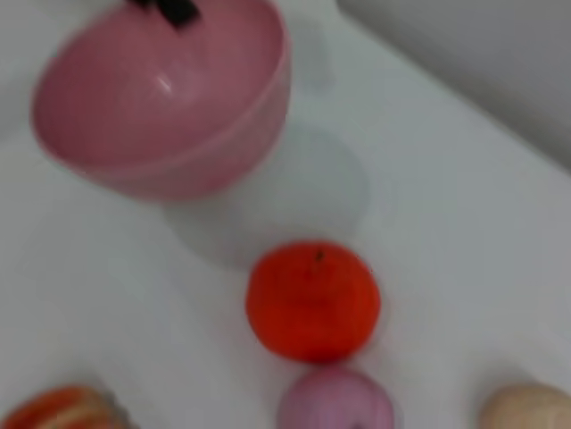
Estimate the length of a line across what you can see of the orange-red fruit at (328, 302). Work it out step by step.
Actual size ~ 8.4 cm
Edges: (246, 302), (380, 302)
Apparent size = 380 - 246 = 134 px
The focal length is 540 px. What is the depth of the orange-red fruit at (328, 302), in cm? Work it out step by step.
Distance = focal length * actual size / apparent size = 540 * 8.4 / 134 = 33.9 cm
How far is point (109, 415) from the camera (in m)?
0.321
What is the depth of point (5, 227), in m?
0.408
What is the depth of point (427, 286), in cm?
37.1
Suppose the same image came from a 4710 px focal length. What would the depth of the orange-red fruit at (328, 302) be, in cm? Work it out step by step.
Distance = focal length * actual size / apparent size = 4710 * 8.4 / 134 = 295.3 cm
